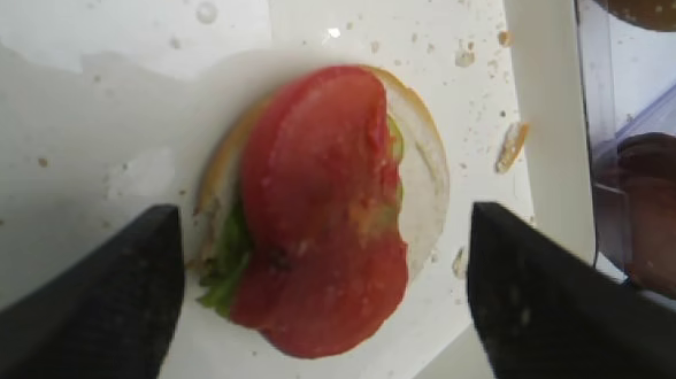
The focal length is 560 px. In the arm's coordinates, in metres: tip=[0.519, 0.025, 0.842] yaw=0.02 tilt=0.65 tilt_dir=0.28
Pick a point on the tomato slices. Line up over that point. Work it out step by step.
Tomato slices: at (322, 210)
Where the gripper would land: (269, 210)
Gap right in the image ≈ 0.016 m
Gap up in the image ≈ -0.003 m
Image right, in the arm's axes = (cos(yaw), sin(yaw)) = (cos(0.02), sin(0.02)) = (1.000, 0.020)
Image up, in the arm's axes = (-sin(yaw), cos(yaw)) = (-0.020, 1.000)
Move = gap right × image right + gap up × image up = 0.016 × (1.000, 0.020) + (-0.003) × (-0.020, 1.000) = (0.016, -0.003) m
Goal = tip + move = (0.519, 0.025) + (0.016, -0.003) = (0.535, 0.022) m
Length of the move = √(0.016² + (-0.003)²) = 0.016 m
Lined up before the move (within 0.02 m)? 0.016 < 0.02, so yes
